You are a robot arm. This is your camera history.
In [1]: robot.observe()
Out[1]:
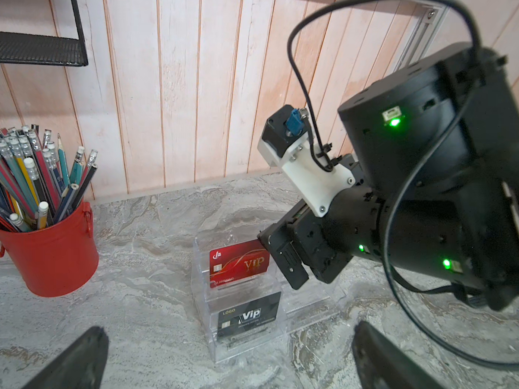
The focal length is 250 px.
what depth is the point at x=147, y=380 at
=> 26 cm.
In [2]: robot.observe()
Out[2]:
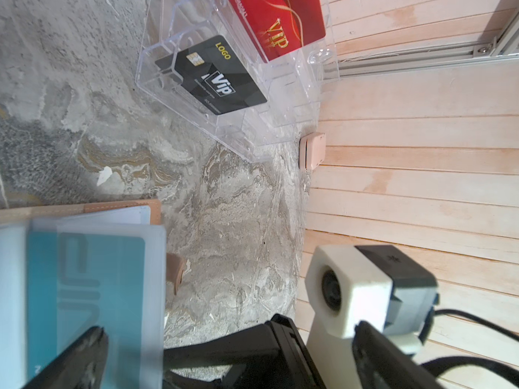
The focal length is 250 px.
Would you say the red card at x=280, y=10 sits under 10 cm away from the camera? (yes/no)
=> No.
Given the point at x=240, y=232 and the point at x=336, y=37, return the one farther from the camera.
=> The point at x=336, y=37.
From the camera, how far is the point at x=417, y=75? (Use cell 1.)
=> 12 cm.
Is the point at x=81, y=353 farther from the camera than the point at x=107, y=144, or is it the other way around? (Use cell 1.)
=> The point at x=107, y=144.
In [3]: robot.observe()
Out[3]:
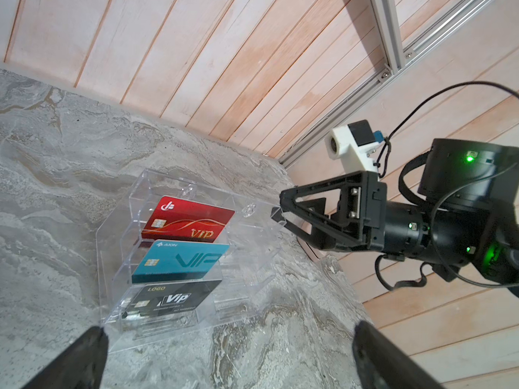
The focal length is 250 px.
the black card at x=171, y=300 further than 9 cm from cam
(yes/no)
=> Yes.
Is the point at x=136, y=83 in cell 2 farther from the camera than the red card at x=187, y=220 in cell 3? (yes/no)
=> No.
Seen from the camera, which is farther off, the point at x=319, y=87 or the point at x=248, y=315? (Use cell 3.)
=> The point at x=319, y=87.
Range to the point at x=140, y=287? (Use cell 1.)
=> 33 cm.
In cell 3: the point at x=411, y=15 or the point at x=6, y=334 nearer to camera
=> The point at x=6, y=334.
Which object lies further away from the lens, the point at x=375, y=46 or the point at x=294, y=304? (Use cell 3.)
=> The point at x=375, y=46.
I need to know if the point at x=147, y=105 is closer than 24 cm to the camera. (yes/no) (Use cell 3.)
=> No.
